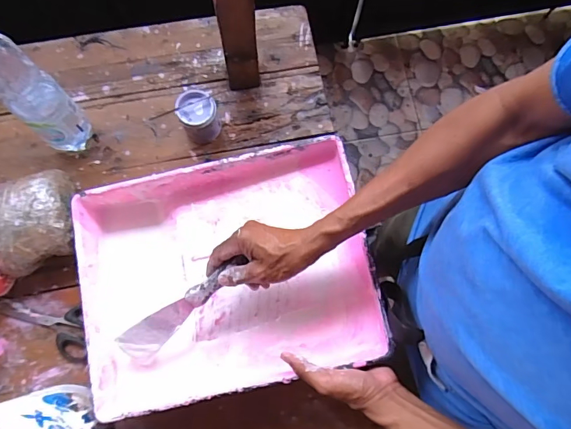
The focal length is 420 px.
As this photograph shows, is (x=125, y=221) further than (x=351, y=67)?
No

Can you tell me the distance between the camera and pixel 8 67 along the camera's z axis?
473 mm

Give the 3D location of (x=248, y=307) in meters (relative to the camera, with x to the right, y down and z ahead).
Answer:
(-0.048, 0.119, 0.538)

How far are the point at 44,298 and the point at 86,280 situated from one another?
0.369 ft

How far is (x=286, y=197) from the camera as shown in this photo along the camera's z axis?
1.837 ft

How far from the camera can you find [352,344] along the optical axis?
1.663ft

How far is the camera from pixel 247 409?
1.838 feet

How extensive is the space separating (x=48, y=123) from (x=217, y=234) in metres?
0.265

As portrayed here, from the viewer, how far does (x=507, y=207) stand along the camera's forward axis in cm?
32.3

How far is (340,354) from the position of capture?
505mm

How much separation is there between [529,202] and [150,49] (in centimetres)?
60.5

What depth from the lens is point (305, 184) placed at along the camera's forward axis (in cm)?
55.8

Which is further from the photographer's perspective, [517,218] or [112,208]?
[112,208]

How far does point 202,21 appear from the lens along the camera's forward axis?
69.6cm

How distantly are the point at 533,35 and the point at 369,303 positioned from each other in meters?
1.588

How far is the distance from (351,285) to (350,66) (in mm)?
1199

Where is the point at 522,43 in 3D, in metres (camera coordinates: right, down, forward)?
(0.900, -0.650, 1.590)

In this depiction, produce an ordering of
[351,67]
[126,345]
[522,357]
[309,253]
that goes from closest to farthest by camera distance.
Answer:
[522,357] < [309,253] < [126,345] < [351,67]

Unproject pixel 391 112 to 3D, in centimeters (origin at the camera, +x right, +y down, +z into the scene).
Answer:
(37.7, -36.5, 149.1)

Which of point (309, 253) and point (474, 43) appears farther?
point (474, 43)

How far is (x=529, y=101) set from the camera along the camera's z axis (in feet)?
1.176

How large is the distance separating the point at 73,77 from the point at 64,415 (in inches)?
19.48

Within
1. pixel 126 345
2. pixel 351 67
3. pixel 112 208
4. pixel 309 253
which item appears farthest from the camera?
pixel 351 67
